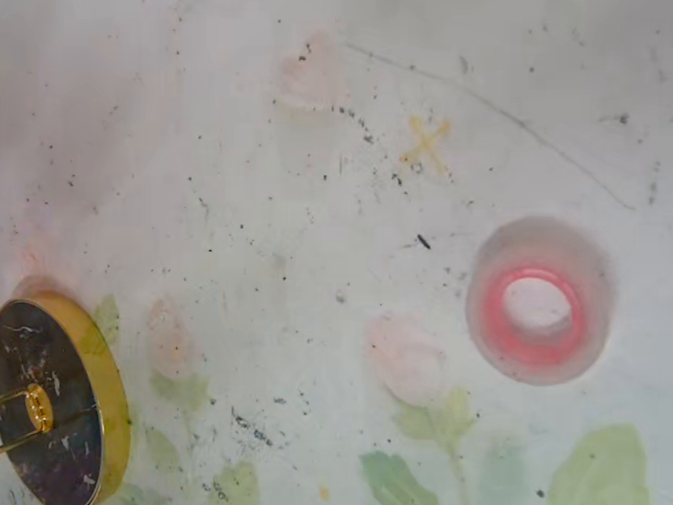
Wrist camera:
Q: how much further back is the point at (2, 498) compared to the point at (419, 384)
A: 0.240 m
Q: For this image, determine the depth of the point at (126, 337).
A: 0.355 m
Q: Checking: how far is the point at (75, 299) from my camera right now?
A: 0.379 m
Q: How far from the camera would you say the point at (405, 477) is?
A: 0.258 m
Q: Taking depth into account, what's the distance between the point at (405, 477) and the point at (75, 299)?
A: 0.260 m
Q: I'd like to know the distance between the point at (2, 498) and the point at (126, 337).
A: 0.268 m
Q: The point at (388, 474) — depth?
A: 0.263 m
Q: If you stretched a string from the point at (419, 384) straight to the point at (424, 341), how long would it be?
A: 0.020 m
